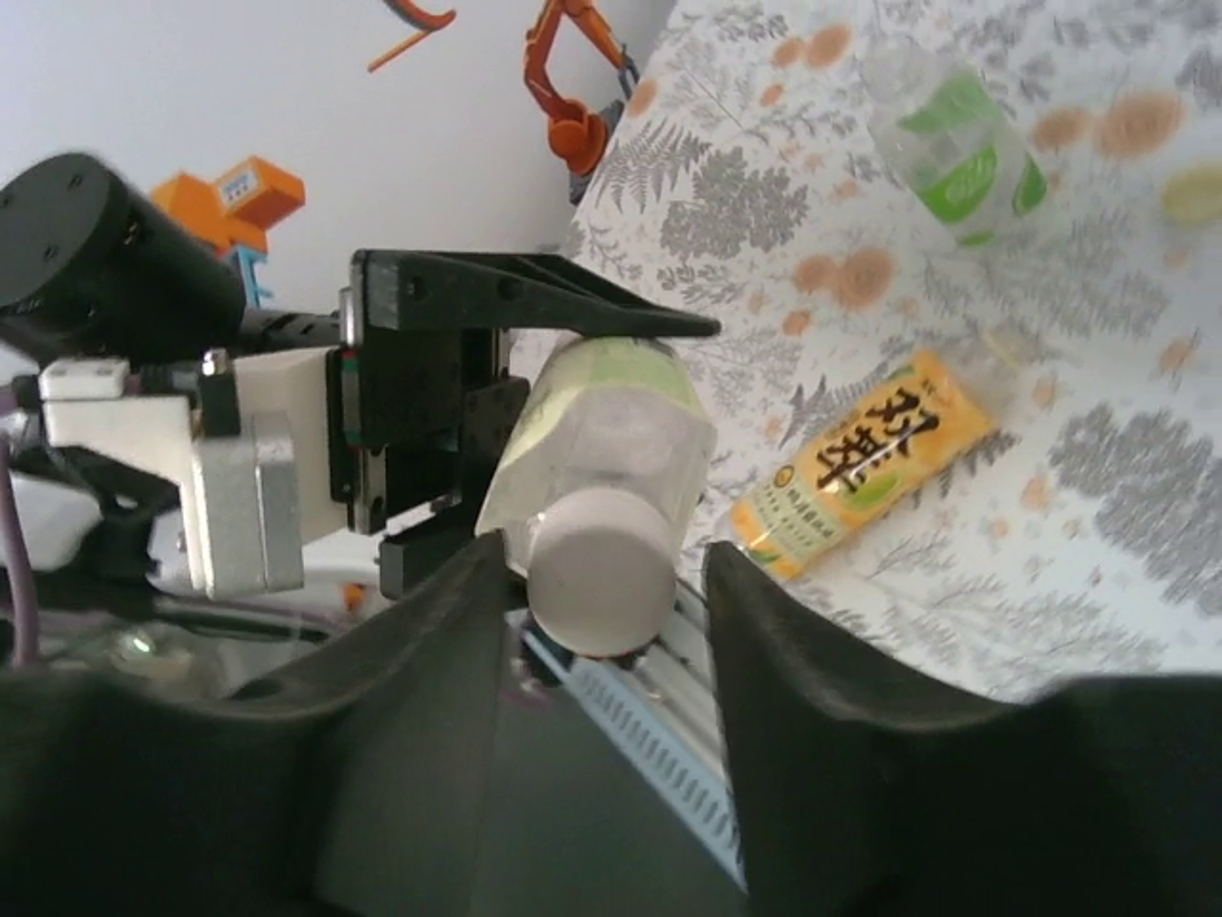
If someone looked at this image through the back of the sheet, on which side of the short green-tinted bottle seen at 955,155 would they see the white cap seen at 596,570, left or right? -> right
If the white cap seen at 596,570 and the amber bottle seen at 869,465 swapped places, would the white cap seen at 596,570 look bigger to the camera afterward? -> no
If you were aiming the camera, would you swing it left or right to put the amber bottle seen at 869,465 dead centre? -> right
Suppose the amber bottle seen at 869,465 is pushed on its left side, camera view. Does it slide toward the white cap seen at 596,570? -> no
The left gripper takes the short green-tinted bottle seen at 955,155 and the right gripper takes the white cap seen at 596,570, both held across their width. Which gripper is opened further, right arm or left arm? -> left arm
If you cropped rows off the top of the photo one at a time, which of the short green-tinted bottle seen at 955,155 or the white cap seen at 596,570 would disappear first? -> the short green-tinted bottle
